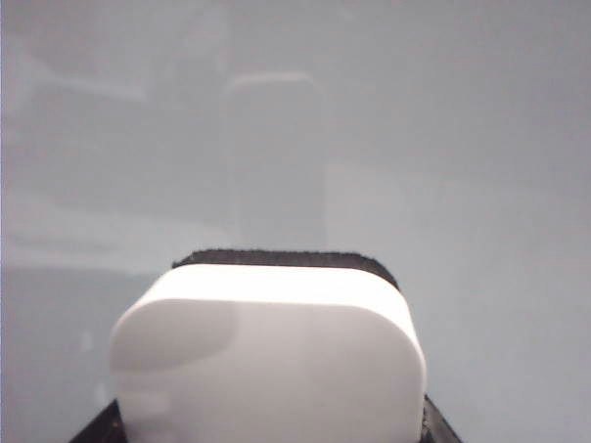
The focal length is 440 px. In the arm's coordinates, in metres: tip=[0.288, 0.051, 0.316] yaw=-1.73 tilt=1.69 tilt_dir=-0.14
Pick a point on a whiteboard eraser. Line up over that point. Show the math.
Whiteboard eraser: pixel (269, 372)
Where the gripper would land: (277, 406)
Error right in the picture ≈ -0.003 m
Error up in the picture ≈ -0.006 m, ignoring height (the point only appears above the landing spot because of the viewpoint)
Picture right, in the arm's axes = (cos(yaw), sin(yaw)) = (cos(-1.73), sin(-1.73)) = (-0.159, -0.987)
Picture up, in the arm's axes = (-sin(yaw), cos(yaw)) = (0.987, -0.159)
Move = error right × picture right + error up × picture up = -0.003 × (-0.159, -0.987) + (-0.006) × (0.987, -0.159) = (-0.005, 0.004) m
Target = tip + move = (0.288, 0.051) + (-0.005, 0.004) = (0.283, 0.055) m
Length of the move = √((-0.005)² + 0.004²) = 0.006 m
Lined up before moving (within 0.02 m)? 0.006 < 0.02, so yes
